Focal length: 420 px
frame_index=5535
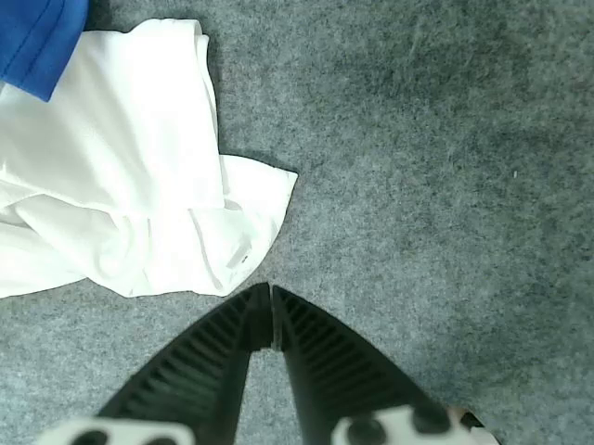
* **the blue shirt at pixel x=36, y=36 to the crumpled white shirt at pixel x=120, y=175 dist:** 6.4 cm.
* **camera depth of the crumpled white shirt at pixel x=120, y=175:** 19.7 cm.
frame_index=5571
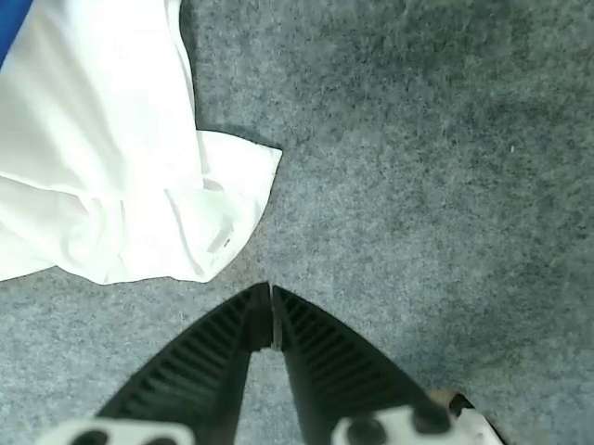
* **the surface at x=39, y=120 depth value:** 17.2 cm.
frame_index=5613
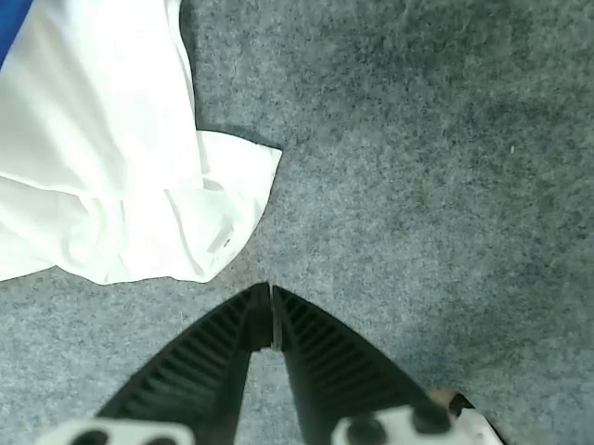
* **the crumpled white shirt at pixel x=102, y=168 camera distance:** 18.4 cm.
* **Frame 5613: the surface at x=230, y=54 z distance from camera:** 19.1 cm.
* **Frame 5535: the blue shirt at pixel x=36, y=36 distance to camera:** 16.4 cm.
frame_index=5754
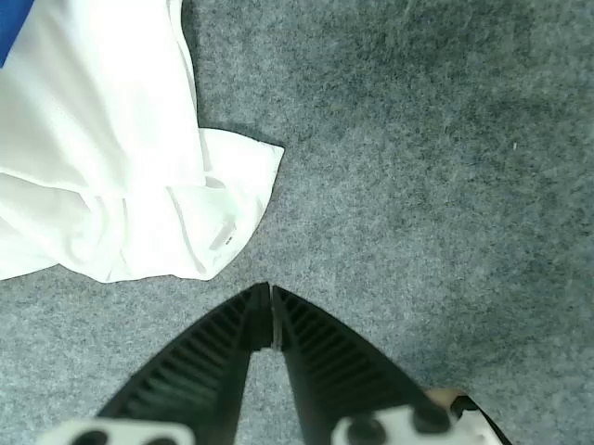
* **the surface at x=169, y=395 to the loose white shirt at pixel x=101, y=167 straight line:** 12.8 cm.
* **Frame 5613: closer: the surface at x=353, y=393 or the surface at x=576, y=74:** The surface at x=353, y=393.
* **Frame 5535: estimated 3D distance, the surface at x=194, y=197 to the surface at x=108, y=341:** 11.3 cm.
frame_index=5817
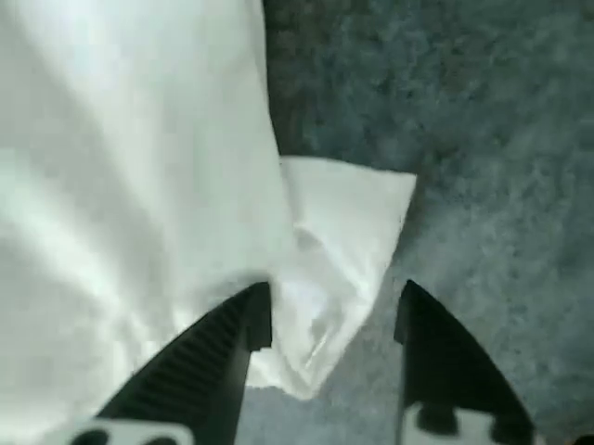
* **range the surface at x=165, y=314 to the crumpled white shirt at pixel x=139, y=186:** 3.3 cm.
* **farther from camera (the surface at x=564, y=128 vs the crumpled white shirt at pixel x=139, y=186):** The surface at x=564, y=128.
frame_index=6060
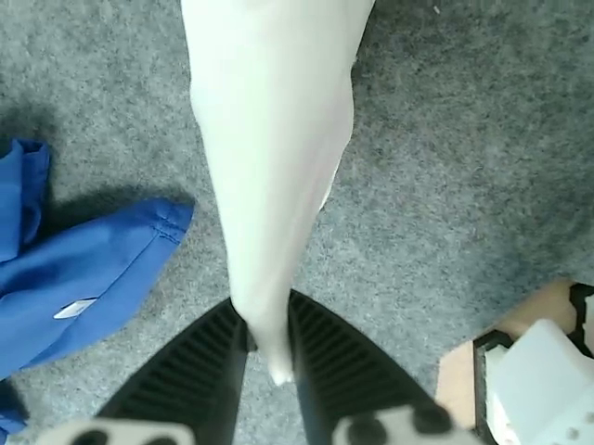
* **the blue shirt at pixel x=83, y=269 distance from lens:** 19.6 cm.
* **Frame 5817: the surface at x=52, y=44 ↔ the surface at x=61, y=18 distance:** 0.6 cm.
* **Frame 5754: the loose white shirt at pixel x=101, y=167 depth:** 18.3 cm.
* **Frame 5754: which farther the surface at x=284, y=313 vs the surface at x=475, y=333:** The surface at x=475, y=333.
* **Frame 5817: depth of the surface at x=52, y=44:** 9.0 cm.
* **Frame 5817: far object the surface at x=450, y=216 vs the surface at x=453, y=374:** The surface at x=450, y=216.
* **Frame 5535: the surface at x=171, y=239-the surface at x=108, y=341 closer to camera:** The surface at x=171, y=239.
